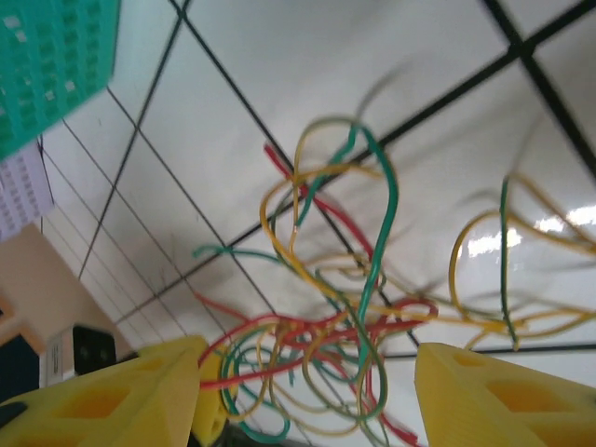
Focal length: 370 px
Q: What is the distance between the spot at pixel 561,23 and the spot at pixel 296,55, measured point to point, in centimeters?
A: About 8.5 cm.
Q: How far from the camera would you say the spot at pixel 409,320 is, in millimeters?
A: Approximately 171 mm.
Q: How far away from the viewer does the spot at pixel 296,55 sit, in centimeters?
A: Maybe 14.1 cm.
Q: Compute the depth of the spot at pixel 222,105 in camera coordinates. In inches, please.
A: Roughly 7.1 in from the viewpoint.
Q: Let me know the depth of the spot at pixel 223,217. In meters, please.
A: 0.234 m.
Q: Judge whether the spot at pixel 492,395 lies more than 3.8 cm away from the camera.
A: Yes.
